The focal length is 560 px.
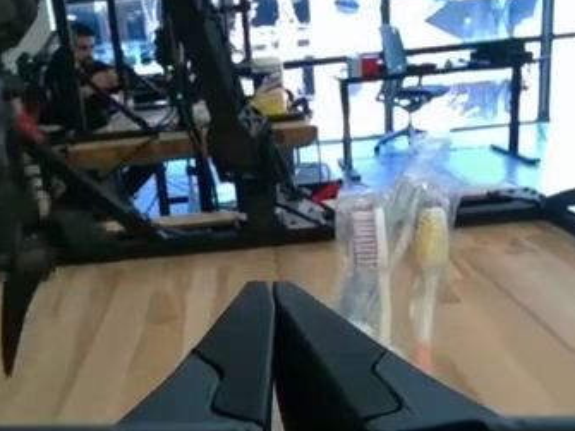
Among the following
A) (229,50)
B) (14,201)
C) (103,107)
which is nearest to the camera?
(14,201)

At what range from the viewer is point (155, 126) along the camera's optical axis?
178.6 cm

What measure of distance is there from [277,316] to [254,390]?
26mm

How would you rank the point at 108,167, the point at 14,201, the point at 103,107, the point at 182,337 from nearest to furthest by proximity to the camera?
the point at 14,201
the point at 182,337
the point at 108,167
the point at 103,107

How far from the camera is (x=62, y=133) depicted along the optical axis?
185.4cm

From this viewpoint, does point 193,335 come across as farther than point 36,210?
Yes

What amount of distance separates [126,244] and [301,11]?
13.085ft

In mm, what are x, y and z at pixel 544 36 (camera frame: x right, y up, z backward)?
(1897, 1329, -4359)

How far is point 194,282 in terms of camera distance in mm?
626

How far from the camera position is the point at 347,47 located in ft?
14.450

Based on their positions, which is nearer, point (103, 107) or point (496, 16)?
point (103, 107)

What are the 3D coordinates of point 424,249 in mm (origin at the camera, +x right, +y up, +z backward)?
(64, -16, -273)

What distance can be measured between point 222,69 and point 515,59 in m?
4.123

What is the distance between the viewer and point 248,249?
2.326 ft

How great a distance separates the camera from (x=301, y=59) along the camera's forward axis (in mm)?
4428

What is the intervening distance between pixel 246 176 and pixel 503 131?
4.094m

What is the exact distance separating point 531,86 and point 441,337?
444.9 cm

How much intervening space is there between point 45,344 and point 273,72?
1.619 metres

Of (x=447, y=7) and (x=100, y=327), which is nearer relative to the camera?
(x=100, y=327)

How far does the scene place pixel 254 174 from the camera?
0.715 meters

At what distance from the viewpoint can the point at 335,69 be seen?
443.3cm

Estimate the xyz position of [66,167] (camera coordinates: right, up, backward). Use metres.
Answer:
(-0.280, 0.061, -0.679)

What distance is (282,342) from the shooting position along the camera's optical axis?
0.090 m
